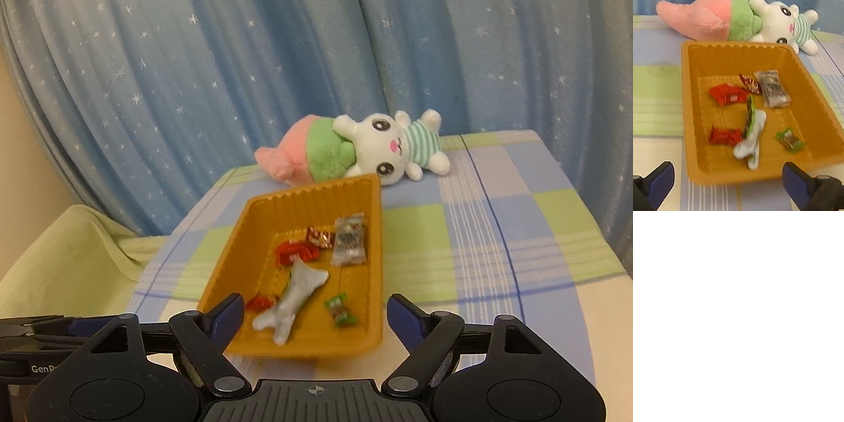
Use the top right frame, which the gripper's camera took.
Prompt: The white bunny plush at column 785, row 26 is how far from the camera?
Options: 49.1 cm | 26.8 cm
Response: 49.1 cm

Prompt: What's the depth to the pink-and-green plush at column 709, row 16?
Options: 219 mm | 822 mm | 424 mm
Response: 424 mm

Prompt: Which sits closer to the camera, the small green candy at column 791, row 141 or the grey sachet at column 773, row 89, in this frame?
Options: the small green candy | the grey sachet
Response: the small green candy

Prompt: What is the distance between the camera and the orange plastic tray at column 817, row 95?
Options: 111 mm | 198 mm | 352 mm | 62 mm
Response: 352 mm

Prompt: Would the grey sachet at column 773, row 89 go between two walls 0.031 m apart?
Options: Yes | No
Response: No

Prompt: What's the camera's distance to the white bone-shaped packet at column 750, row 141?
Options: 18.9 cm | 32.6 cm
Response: 32.6 cm

